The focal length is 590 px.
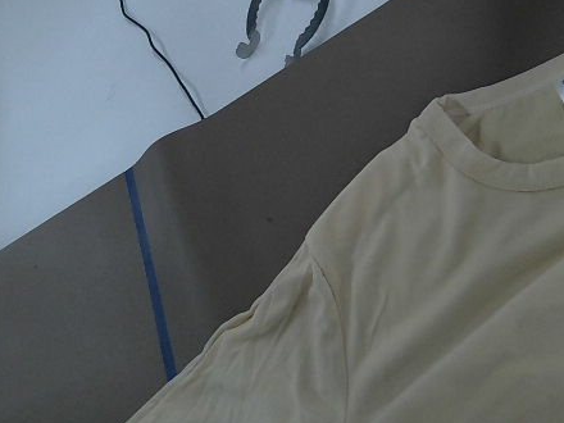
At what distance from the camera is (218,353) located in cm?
44.6

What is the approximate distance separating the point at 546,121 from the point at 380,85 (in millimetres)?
120

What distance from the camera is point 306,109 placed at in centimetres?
46.4

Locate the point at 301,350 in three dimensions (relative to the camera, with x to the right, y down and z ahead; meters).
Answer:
(0.014, 0.097, 0.417)

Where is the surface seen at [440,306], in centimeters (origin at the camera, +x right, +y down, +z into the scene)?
(10.0, 6.0, 37.8)

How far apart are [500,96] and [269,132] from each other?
0.178m

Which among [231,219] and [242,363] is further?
[231,219]

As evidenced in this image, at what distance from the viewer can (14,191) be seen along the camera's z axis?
2.614 feet

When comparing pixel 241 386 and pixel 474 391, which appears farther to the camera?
pixel 241 386

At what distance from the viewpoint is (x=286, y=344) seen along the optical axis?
0.424 metres

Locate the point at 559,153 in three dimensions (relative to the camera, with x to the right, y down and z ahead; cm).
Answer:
(17.1, -3.6, 36.4)

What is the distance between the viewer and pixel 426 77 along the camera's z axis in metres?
0.421

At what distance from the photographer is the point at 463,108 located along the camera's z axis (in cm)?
40.1

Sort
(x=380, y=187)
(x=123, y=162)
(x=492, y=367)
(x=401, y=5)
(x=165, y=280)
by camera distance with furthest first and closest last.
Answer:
1. (x=123, y=162)
2. (x=165, y=280)
3. (x=401, y=5)
4. (x=380, y=187)
5. (x=492, y=367)

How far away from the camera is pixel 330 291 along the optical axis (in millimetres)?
417

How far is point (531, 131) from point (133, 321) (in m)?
0.339

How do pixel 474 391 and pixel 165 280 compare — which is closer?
pixel 474 391

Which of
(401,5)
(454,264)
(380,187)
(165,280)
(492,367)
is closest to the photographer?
(492,367)

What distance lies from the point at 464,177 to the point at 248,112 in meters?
0.192

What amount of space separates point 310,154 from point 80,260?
0.807ft

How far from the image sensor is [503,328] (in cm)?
35.3

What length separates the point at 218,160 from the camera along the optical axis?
496mm

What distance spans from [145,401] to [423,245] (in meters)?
0.252
